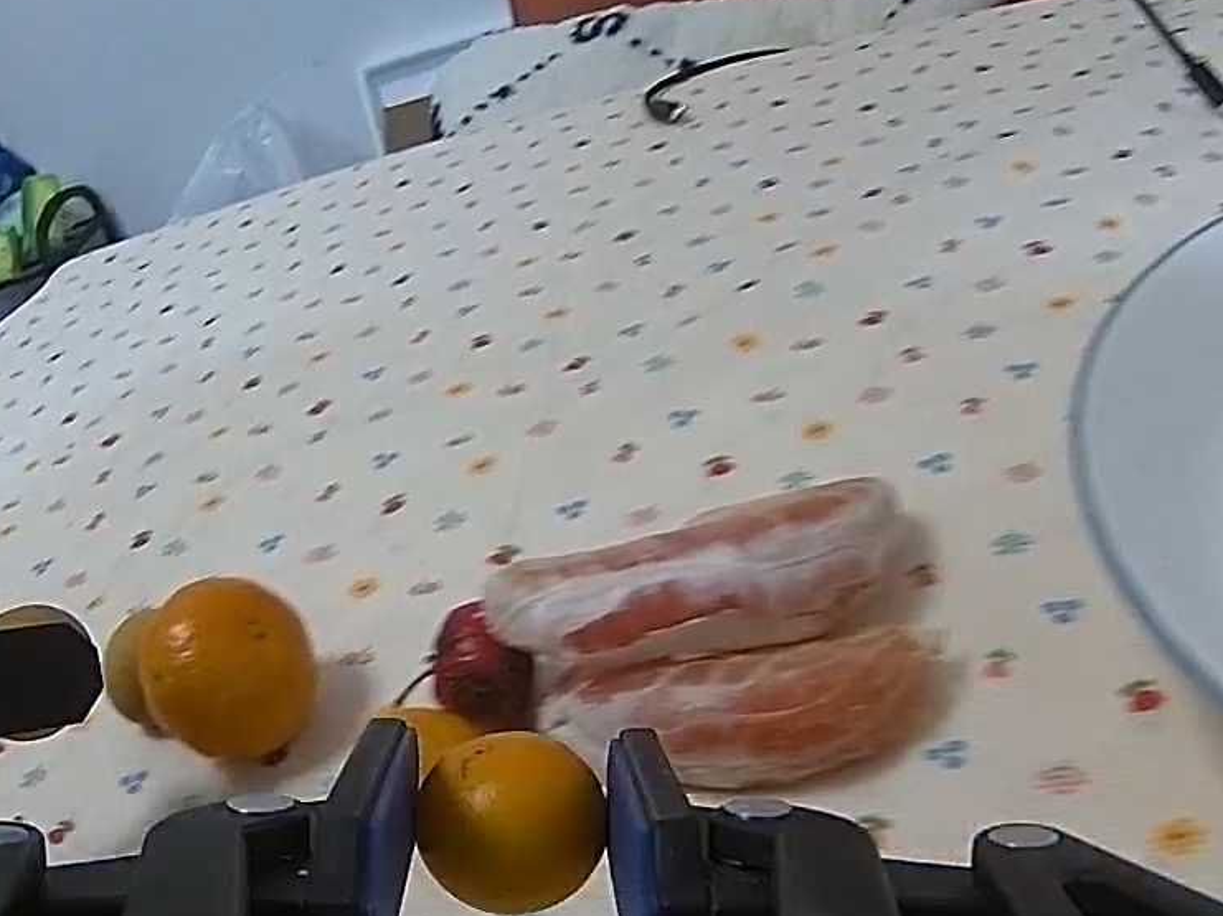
Edge to edge, the orange fruit @ <223, 652> spans 4 cm.
The depth of the orange fruit @ <223, 652> is 25 cm.
